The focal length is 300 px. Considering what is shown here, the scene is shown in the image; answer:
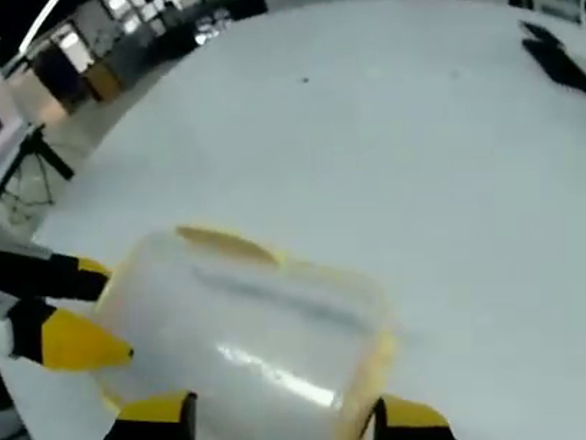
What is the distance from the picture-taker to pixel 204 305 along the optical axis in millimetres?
178

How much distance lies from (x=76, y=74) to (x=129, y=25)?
4.376 feet

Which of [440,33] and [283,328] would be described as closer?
[283,328]

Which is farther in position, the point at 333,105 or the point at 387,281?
the point at 333,105

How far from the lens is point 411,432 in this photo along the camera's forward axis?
69 millimetres

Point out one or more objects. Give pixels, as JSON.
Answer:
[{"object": "container", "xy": [250, 355]}]

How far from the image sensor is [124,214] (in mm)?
354

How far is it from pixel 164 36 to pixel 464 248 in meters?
5.290

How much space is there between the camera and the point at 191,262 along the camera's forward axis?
0.651ft

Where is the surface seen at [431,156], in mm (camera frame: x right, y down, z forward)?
(125, -61, 254)

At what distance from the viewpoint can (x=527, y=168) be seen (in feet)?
0.701

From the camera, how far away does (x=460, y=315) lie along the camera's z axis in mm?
166

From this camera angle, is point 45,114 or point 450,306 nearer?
point 450,306

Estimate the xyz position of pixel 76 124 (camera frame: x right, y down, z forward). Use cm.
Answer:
(-342.2, -170.2, 386.9)

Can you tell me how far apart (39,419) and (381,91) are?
569 millimetres

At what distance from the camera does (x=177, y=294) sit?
18.5 cm

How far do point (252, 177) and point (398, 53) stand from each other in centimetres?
31.0

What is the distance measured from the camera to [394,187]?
0.801 ft
